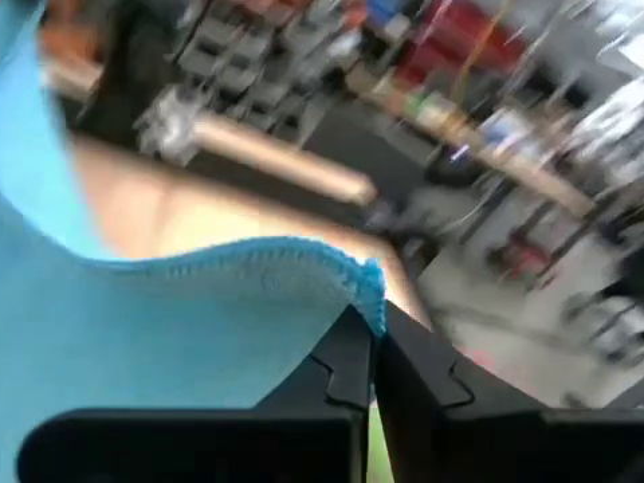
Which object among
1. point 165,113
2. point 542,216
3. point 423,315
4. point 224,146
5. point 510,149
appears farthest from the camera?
point 542,216

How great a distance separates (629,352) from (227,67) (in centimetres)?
315.6

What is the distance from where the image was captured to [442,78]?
2.85 meters

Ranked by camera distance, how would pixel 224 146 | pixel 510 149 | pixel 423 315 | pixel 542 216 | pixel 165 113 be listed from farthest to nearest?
pixel 542 216
pixel 510 149
pixel 224 146
pixel 423 315
pixel 165 113

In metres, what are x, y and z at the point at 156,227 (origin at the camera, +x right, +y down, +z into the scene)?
(-0.150, -0.013, 0.395)

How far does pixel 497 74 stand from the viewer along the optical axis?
3257 millimetres

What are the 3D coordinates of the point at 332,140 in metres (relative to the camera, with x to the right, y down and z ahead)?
(0.046, -0.459, 1.978)

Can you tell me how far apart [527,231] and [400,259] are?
127.90 inches

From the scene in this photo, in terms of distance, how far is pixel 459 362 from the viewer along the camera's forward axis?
0.07 meters

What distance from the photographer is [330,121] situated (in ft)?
6.40

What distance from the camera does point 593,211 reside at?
11.372 feet

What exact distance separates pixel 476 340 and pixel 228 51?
1.94m

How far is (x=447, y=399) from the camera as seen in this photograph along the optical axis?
0.197 feet

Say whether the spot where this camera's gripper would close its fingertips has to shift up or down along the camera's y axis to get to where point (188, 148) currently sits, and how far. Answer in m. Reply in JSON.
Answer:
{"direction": "up", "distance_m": 0.123}

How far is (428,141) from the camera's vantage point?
2473mm

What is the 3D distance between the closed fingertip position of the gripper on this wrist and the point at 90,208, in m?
0.34

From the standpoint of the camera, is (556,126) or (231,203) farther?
(556,126)

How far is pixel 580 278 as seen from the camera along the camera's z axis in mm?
3583

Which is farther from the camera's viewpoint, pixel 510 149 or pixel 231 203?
pixel 510 149

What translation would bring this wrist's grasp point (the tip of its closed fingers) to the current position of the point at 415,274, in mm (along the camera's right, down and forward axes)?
(106, 22, 440)

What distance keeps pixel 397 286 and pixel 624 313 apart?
3432mm

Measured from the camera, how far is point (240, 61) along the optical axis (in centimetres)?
204.6

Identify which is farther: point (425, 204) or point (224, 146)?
point (425, 204)

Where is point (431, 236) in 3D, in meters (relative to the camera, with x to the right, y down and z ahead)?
(0.158, -0.007, 0.628)

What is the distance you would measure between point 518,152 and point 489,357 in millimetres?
1321

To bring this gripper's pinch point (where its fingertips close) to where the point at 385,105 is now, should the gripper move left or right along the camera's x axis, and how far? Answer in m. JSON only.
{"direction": "right", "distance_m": 0.314}

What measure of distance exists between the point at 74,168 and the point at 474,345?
2.24 m
